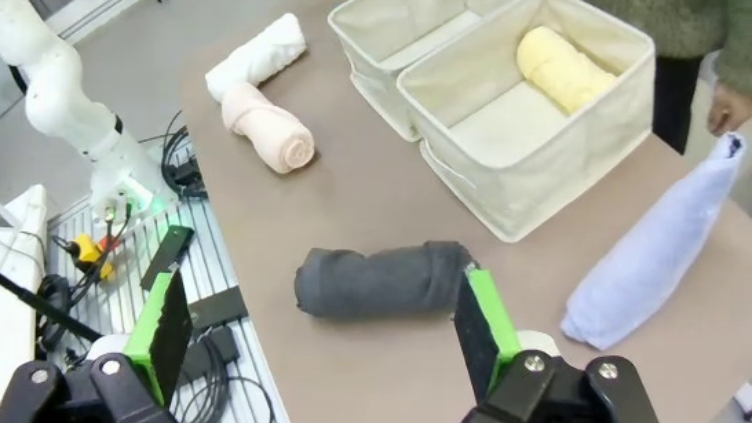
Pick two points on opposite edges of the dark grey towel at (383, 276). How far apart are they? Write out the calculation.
Real span ~ 7.2 cm
Opposite edges: (382, 252), (386, 316)
Apparent span = sqrt((386 - 382)**2 + (316 - 252)**2) = 64 px
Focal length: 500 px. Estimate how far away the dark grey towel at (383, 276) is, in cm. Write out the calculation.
Depth = focal length * real span / apparent span = 500 * 7.2 / 64 = 56.2 cm
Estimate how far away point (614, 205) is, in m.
0.538
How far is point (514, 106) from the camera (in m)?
0.701
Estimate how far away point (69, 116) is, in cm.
90.3
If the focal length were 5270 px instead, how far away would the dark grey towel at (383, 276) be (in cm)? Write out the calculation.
Depth = focal length * real span / apparent span = 5270 * 7.2 / 64 = 592.9 cm
